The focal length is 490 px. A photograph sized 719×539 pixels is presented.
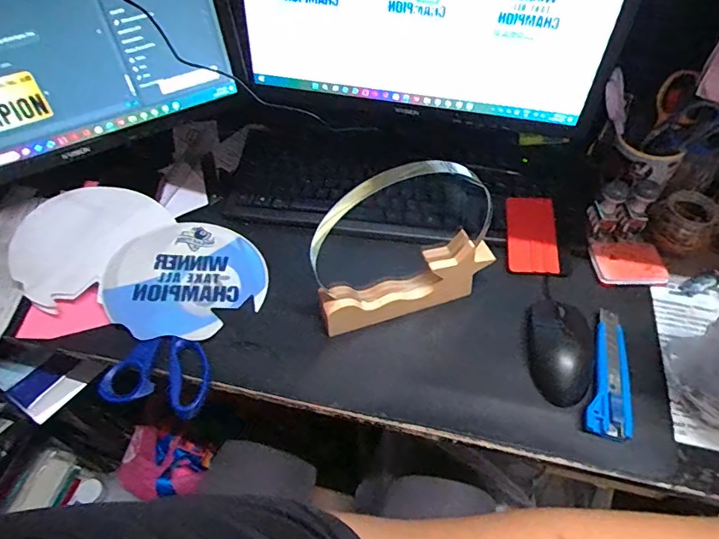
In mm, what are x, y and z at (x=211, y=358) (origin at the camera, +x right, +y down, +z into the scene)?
(-157, 94, 518)

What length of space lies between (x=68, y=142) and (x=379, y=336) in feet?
1.466

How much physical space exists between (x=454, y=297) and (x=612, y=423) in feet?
0.640

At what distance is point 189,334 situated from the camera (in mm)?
530

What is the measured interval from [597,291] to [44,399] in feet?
2.377

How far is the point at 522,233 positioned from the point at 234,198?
37.8 centimetres

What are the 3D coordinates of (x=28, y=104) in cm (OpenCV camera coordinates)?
(-39.4, -19.6, 58.0)

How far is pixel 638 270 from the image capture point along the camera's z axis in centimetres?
56.7

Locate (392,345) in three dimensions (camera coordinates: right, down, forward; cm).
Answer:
(3.6, 8.3, 53.4)

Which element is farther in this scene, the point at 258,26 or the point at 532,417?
the point at 258,26

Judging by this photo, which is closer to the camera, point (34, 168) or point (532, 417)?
point (532, 417)

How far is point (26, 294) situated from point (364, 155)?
1.427 ft

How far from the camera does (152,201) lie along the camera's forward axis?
0.636 meters

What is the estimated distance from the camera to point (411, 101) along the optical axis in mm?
620

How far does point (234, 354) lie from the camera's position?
20.53 inches

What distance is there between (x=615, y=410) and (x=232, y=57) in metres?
0.581

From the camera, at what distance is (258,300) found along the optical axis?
1.843ft

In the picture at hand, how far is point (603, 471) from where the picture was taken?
17.58 inches

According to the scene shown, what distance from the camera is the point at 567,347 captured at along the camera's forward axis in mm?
501

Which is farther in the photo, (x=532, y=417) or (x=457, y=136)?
(x=457, y=136)

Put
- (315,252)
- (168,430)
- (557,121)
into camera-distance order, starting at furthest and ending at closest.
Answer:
(168,430), (557,121), (315,252)

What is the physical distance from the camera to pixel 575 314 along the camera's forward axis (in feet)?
1.744

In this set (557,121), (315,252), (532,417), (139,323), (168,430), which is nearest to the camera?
(315,252)
